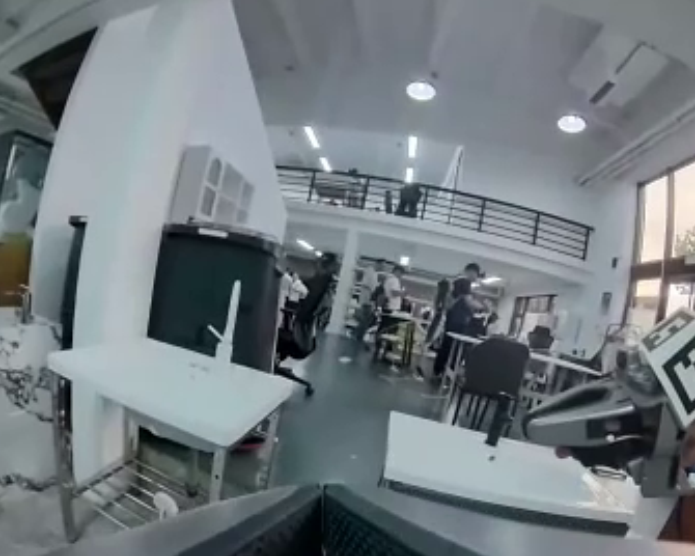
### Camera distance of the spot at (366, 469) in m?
1.42

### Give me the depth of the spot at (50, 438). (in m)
0.95

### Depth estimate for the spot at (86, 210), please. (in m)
1.58

